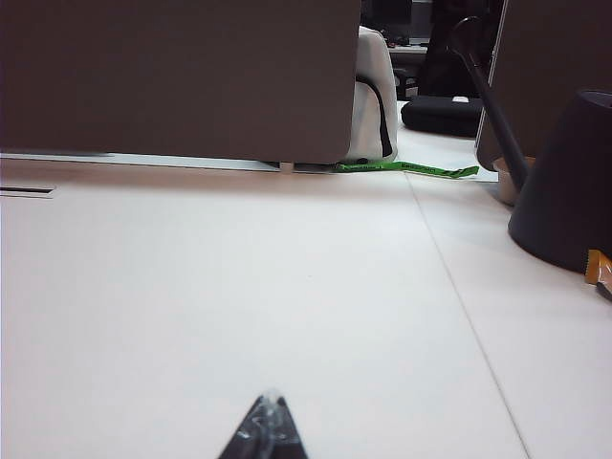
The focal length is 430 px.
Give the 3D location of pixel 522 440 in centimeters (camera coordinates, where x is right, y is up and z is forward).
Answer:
(13.4, -13.5, 27.7)

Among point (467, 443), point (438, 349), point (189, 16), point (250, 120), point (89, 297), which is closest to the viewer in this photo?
point (467, 443)

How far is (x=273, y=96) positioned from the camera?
661 mm

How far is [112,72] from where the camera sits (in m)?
0.65

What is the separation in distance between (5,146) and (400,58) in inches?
144.77

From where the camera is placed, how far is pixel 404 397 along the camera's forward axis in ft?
1.00

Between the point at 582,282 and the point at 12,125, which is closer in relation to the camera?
the point at 582,282

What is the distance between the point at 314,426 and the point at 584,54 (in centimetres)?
62.8

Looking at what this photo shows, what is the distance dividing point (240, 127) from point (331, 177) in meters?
0.17

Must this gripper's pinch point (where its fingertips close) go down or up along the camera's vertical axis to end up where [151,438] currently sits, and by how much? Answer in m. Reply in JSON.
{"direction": "down", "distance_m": 0.092}

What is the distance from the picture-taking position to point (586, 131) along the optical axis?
1.432 ft

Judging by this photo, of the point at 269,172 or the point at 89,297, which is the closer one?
the point at 89,297

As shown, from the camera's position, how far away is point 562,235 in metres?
0.47

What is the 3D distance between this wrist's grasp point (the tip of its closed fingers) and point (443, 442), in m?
0.22

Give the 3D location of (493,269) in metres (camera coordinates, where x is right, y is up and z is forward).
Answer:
(0.197, -0.044, 0.470)

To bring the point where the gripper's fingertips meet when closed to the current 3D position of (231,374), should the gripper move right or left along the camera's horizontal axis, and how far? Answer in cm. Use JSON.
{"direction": "left", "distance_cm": 4.9}

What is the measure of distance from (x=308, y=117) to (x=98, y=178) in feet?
1.10

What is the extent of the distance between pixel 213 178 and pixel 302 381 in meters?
0.45

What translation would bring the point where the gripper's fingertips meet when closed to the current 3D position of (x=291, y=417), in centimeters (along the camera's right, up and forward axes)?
(-0.4, -8.7, 19.0)

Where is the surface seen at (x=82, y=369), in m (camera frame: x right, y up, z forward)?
(-0.166, -0.103, 0.318)

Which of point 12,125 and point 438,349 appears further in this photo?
point 12,125

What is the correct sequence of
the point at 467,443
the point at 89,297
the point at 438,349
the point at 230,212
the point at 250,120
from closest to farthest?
the point at 467,443 < the point at 438,349 < the point at 89,297 < the point at 230,212 < the point at 250,120

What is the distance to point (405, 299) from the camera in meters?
0.41

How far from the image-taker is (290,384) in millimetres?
311

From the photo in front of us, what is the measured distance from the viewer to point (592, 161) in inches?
17.15

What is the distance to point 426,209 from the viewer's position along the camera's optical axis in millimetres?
609

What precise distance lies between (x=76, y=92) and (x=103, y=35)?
0.325 ft
